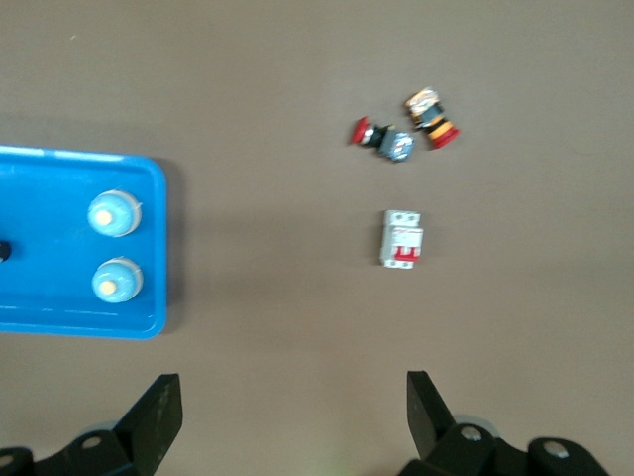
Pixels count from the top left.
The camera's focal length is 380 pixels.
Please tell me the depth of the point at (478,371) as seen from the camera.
61.1 centimeters
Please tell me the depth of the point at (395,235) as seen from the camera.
50.0 centimeters
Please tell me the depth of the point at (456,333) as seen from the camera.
59.8 centimeters
